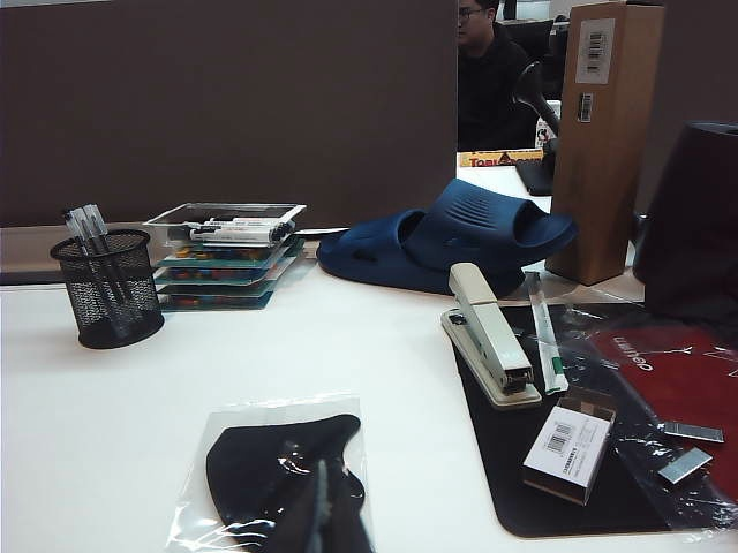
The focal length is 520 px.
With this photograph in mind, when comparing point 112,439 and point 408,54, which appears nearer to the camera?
point 112,439

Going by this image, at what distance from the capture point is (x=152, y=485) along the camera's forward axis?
0.349 metres

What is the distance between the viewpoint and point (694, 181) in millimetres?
540

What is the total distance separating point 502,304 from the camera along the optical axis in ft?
1.883

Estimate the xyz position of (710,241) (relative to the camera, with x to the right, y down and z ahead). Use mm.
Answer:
(334, -33, 525)

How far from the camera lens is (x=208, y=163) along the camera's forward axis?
76.1 cm

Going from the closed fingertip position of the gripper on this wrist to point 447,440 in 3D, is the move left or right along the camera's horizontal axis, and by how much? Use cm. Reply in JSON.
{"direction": "right", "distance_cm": 6.1}

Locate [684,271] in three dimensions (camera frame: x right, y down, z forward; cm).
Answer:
(30.7, -0.3, 52.5)

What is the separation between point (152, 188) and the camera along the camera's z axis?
2.550 feet

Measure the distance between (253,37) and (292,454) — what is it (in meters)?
0.555

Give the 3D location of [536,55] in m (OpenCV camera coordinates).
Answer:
(0.776, -1.056, 2.540)

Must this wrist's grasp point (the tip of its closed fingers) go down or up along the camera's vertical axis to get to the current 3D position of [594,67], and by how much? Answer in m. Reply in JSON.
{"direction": "up", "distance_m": 0.250}

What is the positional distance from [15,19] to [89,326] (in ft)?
1.510

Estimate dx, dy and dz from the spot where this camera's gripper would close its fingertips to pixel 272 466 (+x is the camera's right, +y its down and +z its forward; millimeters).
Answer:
(-61, 93, 262)

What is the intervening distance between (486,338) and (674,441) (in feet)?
0.475

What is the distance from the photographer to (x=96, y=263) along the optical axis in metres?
0.503

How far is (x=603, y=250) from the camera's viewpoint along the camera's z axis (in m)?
0.607

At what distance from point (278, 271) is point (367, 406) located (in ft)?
0.942

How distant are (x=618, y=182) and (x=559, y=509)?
395 millimetres

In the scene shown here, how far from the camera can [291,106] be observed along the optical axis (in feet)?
2.384

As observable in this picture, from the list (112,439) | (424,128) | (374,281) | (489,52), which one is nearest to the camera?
(112,439)

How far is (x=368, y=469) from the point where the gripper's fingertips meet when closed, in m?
0.274

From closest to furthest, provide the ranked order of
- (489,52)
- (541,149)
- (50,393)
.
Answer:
(50,393), (541,149), (489,52)

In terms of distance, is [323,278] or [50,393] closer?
[50,393]

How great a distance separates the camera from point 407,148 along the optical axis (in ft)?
2.446

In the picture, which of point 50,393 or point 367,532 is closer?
point 367,532

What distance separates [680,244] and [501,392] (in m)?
0.293
